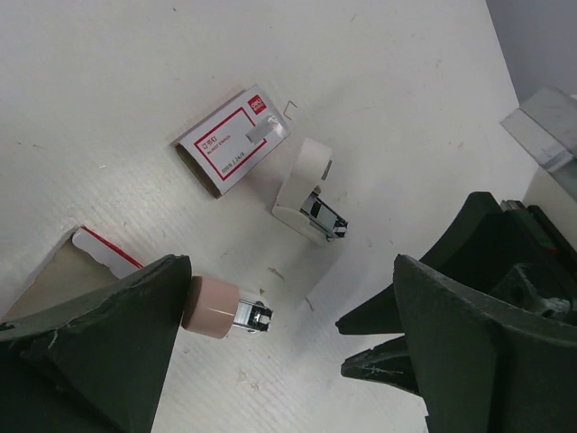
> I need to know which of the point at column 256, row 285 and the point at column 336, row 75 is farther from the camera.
Depth comparison of the point at column 256, row 285 and the point at column 336, row 75: the farther is the point at column 336, row 75.
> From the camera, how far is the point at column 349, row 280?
From where the picture was taken, the point at column 349, row 280 is about 28 centimeters away.
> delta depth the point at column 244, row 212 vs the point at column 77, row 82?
Taking the point at column 77, row 82 as the reference, the point at column 244, row 212 is farther away by 5 centimeters.
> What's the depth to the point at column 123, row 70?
The distance from the camera to the point at column 123, row 70 is 19 centimeters.
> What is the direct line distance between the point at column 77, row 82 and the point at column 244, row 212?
The point at column 77, row 82 and the point at column 244, row 212 are 11 centimeters apart.
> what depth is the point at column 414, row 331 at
The point at column 414, row 331 has a depth from the camera of 12 centimeters.
